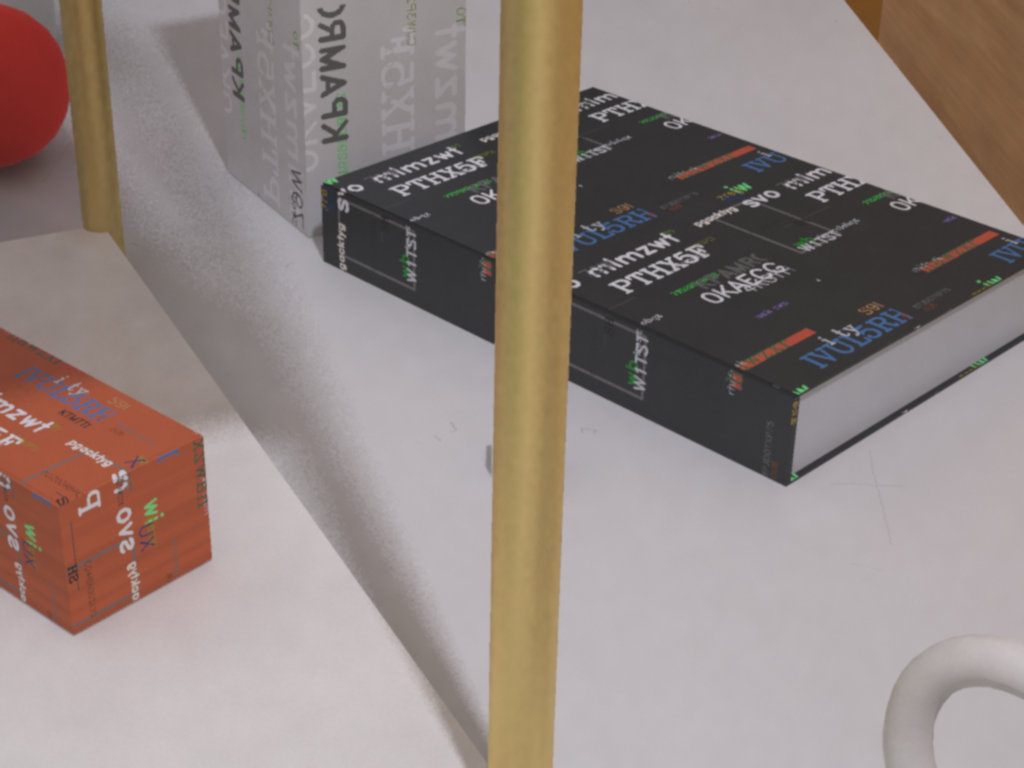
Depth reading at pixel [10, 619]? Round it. About 44 centimeters
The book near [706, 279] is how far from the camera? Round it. About 58 centimeters
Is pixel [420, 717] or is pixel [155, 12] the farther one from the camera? Pixel [155, 12]
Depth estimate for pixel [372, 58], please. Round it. About 65 centimeters
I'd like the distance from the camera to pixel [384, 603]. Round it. About 47 centimeters
